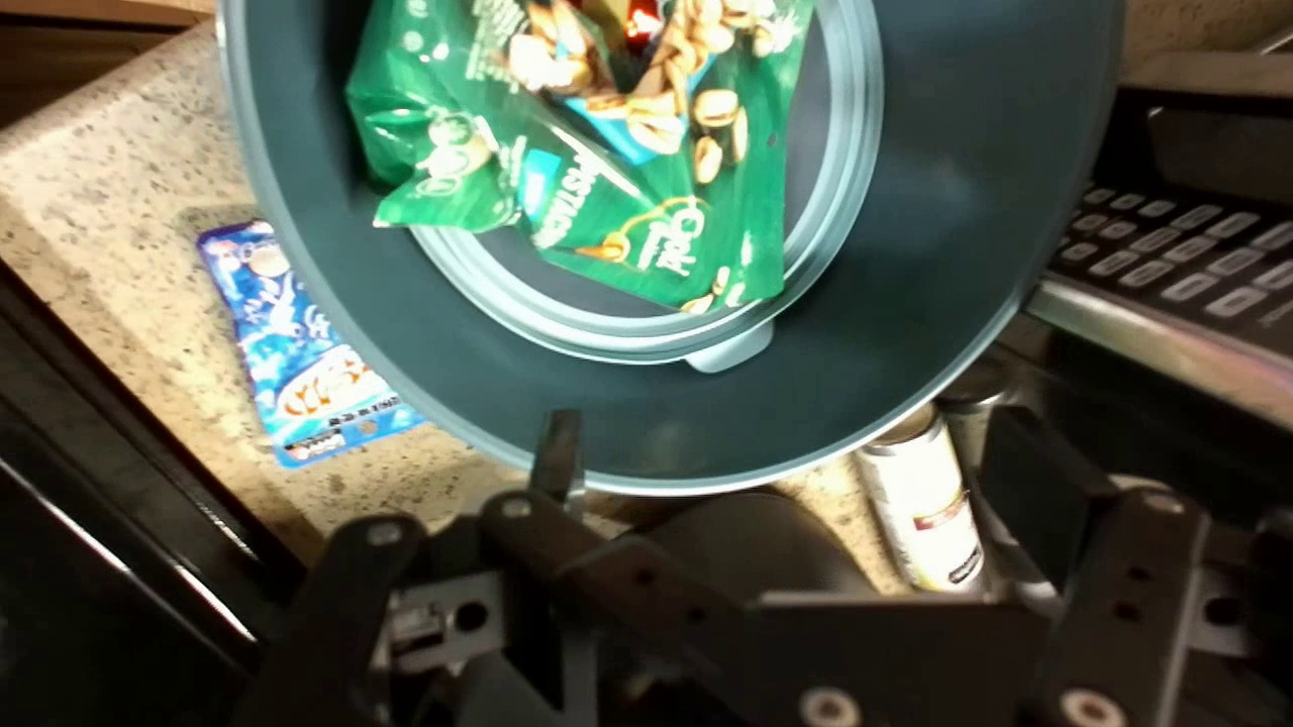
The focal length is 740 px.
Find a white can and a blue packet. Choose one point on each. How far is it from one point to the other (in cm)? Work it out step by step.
White can: pixel (925, 505), depth ~ 44.3 cm
Blue packet: pixel (302, 352), depth ~ 34.1 cm
Gap in the image plane ~ 33.6 cm
Depth gap = 44.3 - 34.1 = 10.2 cm
Straight-line distance = sqrt(gap in the image plane**2 + depth gap**2) = sqrt(33.6**2 + 10.2**2) = 35.1 cm
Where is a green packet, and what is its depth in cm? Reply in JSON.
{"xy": [626, 221], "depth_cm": 27.0}
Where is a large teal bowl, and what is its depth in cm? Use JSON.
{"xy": [969, 201], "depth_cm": 30.5}
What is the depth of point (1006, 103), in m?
0.28
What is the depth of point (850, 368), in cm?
32.0
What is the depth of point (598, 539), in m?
0.10
